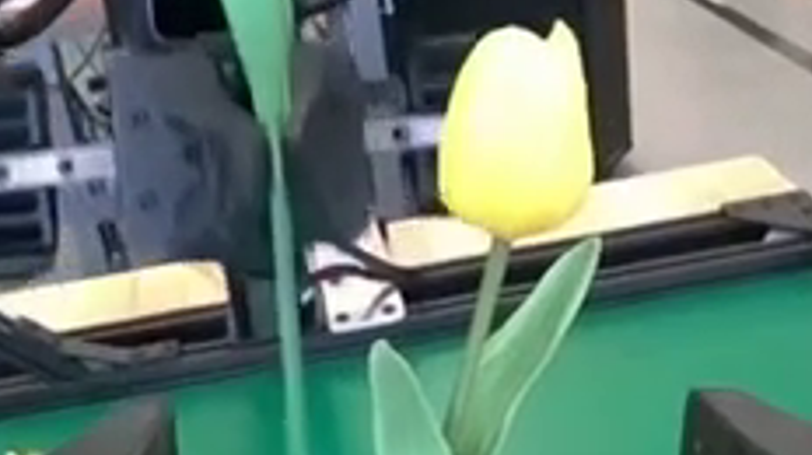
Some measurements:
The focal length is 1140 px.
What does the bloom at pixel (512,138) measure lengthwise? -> 0.046 m
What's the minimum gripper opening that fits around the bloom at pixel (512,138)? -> 0.031 m
